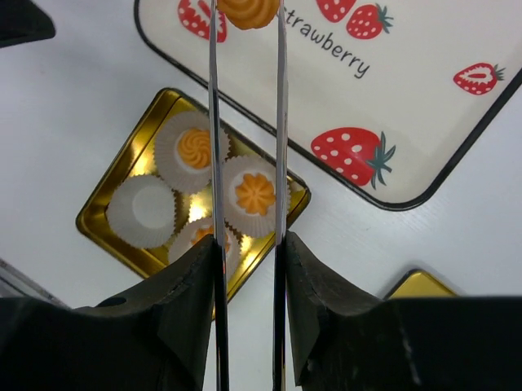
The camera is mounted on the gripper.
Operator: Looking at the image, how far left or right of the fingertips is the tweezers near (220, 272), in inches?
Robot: Left 0.5 inches.
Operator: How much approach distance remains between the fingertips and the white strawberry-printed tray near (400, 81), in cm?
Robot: About 21.1 centimetres.
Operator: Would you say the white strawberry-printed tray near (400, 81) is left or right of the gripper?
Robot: Right.
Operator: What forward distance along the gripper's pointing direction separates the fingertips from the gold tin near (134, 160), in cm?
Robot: About 15.2 centimetres.
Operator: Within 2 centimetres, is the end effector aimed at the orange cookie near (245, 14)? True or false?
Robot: False.
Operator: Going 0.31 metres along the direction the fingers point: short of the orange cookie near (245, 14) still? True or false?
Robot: False.
